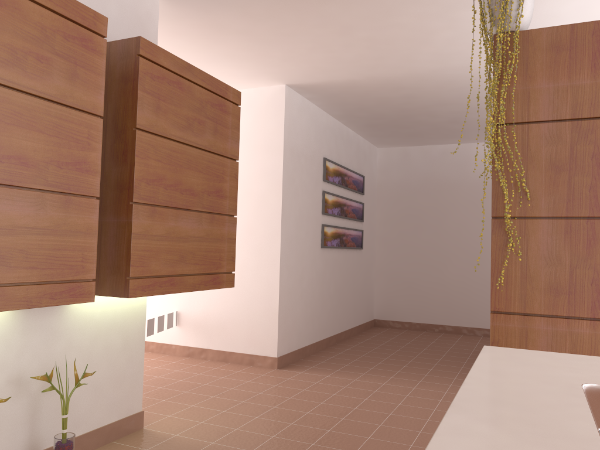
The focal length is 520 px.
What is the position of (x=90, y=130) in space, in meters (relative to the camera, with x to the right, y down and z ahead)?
(-0.86, -0.39, 2.12)

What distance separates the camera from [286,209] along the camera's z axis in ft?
15.3

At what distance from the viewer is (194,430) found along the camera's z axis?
294cm

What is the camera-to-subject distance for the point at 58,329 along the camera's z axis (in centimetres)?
243

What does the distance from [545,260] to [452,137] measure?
15.4ft

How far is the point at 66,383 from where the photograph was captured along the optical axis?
228 cm

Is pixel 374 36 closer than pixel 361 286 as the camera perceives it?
Yes

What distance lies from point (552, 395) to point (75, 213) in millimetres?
1791

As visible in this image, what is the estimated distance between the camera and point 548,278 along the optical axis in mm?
2120

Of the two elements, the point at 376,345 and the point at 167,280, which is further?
the point at 376,345

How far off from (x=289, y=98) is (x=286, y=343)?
2.21 m

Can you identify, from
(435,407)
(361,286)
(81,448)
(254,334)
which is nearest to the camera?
(81,448)

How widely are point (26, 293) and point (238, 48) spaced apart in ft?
8.32

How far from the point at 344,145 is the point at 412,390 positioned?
120 inches

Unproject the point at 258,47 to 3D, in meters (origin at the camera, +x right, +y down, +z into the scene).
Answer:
(-0.30, -1.29, 3.77)

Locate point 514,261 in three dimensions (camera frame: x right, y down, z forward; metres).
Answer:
(0.90, 0.15, 2.17)

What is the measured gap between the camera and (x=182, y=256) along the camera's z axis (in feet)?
8.80

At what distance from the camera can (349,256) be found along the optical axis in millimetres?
6237

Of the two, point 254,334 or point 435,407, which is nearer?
point 435,407

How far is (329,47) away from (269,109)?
1074 mm

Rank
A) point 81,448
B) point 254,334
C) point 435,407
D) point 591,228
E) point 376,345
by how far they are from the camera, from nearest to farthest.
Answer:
point 591,228 < point 81,448 < point 435,407 < point 254,334 < point 376,345

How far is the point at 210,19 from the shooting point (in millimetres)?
3328

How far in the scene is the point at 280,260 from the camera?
14.9 feet
